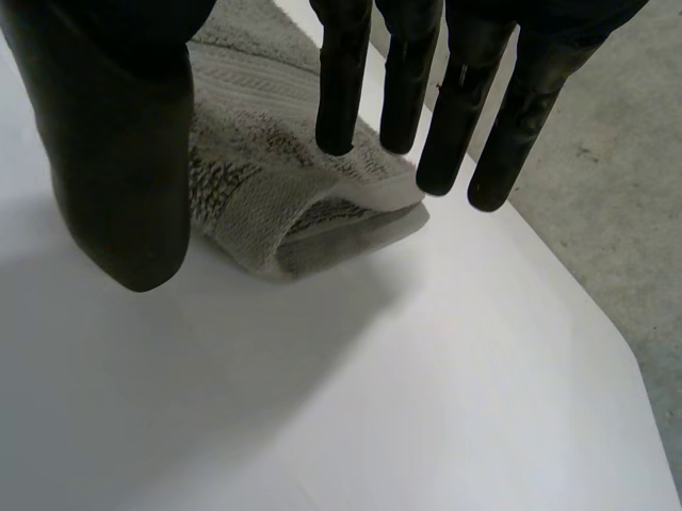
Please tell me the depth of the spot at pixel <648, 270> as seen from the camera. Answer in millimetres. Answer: 513
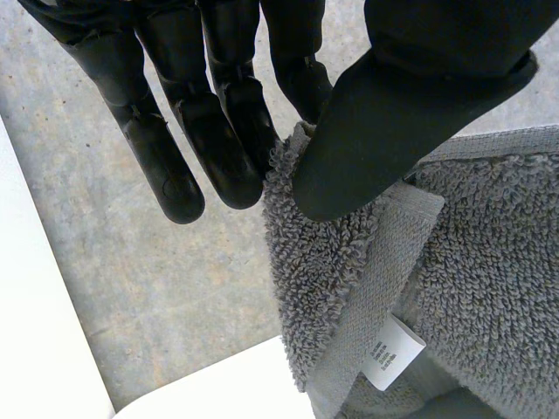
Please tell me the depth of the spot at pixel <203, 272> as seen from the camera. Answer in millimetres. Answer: 641
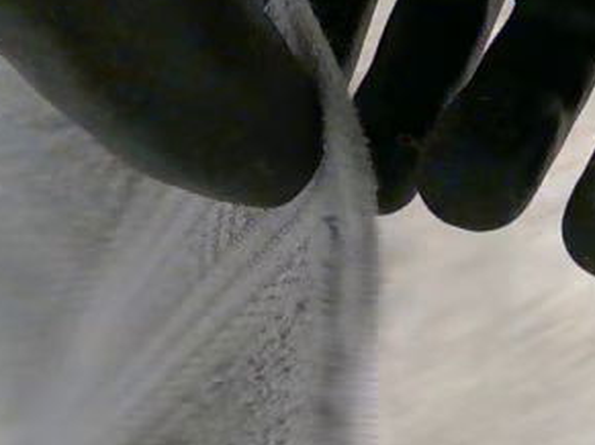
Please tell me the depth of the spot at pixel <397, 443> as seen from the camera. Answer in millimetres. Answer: 544
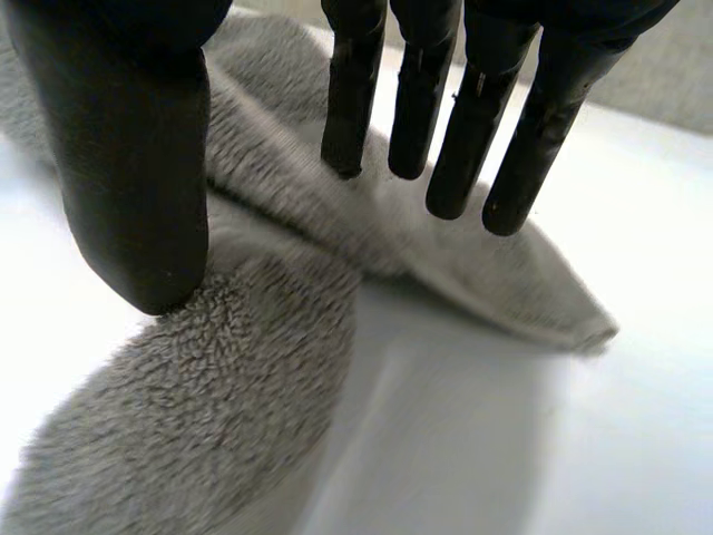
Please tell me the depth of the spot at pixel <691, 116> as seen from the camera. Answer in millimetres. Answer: 525
